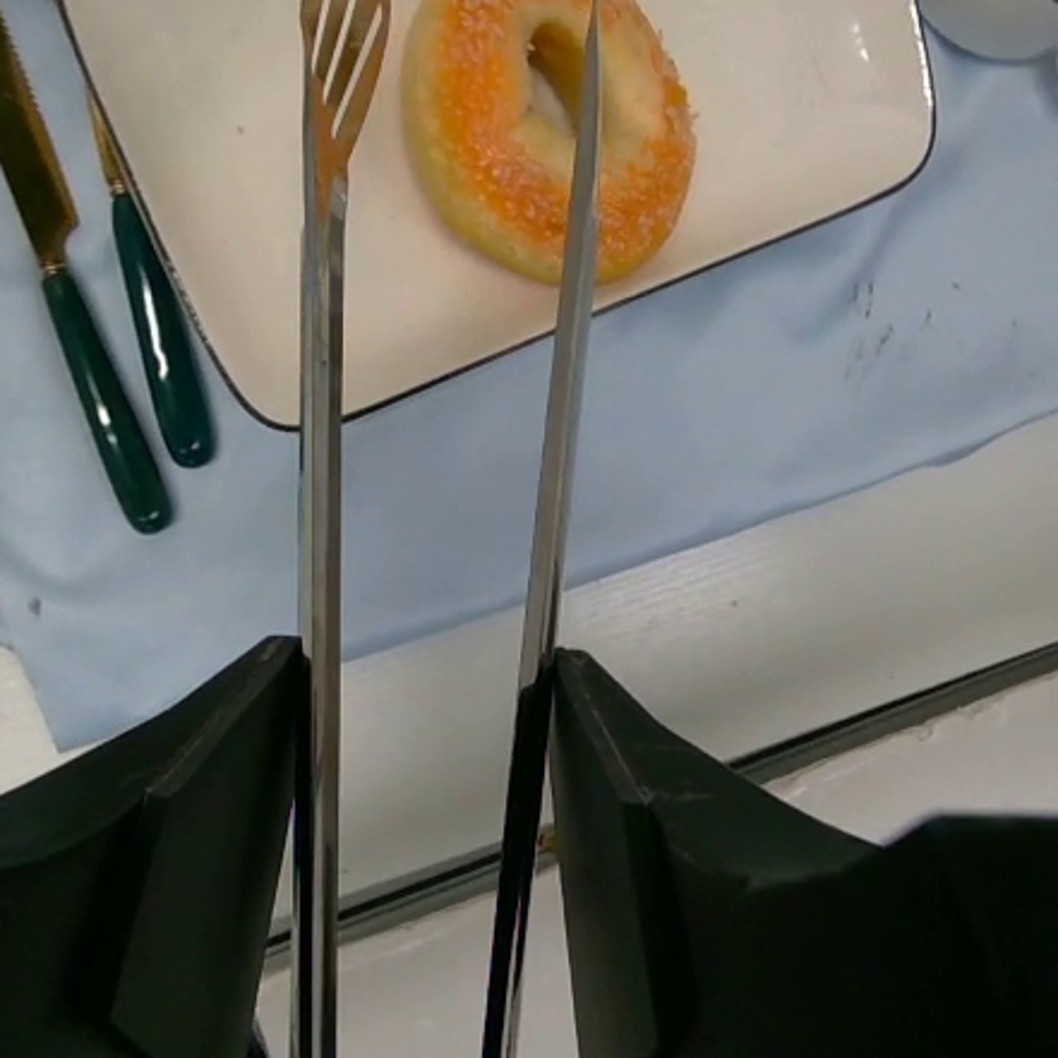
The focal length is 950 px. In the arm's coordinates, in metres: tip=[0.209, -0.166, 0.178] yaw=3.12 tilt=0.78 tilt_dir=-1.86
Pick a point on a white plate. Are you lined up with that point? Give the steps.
White plate: at (819, 116)
Spot straight below the gripper: (315, 538)
Error right in the picture ≈ 0.163 m
Error up in the picture ≈ 0.139 m
Picture right, in the arm's axes = (cos(yaw), sin(yaw)) = (cos(3.12), sin(3.12)) = (-1.000, 0.022)
Picture up, in the arm's axes = (-sin(yaw), cos(yaw)) = (-0.022, -1.000)
Move = error right × picture right + error up × picture up = 0.163 × (-1.000, 0.022) + 0.139 × (-0.022, -1.000) = (-0.166, -0.135) m
New position = tip + move = (0.209, -0.166) + (-0.166, -0.135) = (0.043, -0.301) m
Distance to move = √((-0.166)² + (-0.135)²) = 0.214 m
Lined up (within 0.02 m)? 0.214 ≥ 0.02, so no
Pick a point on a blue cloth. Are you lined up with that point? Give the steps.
Blue cloth: at (771, 380)
Spot straight below the gripper: (315, 538)
Error right in the picture ≈ 0.162 m
Error up in the picture ≈ 0.054 m
Picture right, in the arm's axes = (cos(yaw), sin(yaw)) = (cos(3.12), sin(3.12)) = (-1.000, 0.022)
Picture up, in the arm's axes = (-sin(yaw), cos(yaw)) = (-0.022, -1.000)
Move = error right × picture right + error up × picture up = 0.162 × (-1.000, 0.022) + 0.054 × (-0.022, -1.000) = (-0.163, -0.050) m
New position = tip + move = (0.209, -0.166) + (-0.163, -0.050) = (0.046, -0.216) m
Distance to move = √((-0.163)² + (-0.050)²) = 0.170 m
Lined up (within 0.02 m)? 0.170 ≥ 0.02, so no
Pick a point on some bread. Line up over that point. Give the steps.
Bread: at (543, 116)
Spot straight below the gripper: (315, 538)
Error right in the picture ≈ 0.061 m
Error up in the picture ≈ 0.123 m
Picture right, in the arm's axes = (cos(yaw), sin(yaw)) = (cos(3.12), sin(3.12)) = (-1.000, 0.022)
Picture up, in the arm's axes = (-sin(yaw), cos(yaw)) = (-0.022, -1.000)
Move = error right × picture right + error up × picture up = 0.061 × (-1.000, 0.022) + 0.123 × (-0.022, -1.000) = (-0.064, -0.122) m
New position = tip + move = (0.209, -0.166) + (-0.064, -0.122) = (0.145, -0.288) m
Distance to move = √((-0.064)² + (-0.122)²) = 0.138 m
Lined up before moving (within 0.02 m)? 0.138 ≥ 0.02, so no
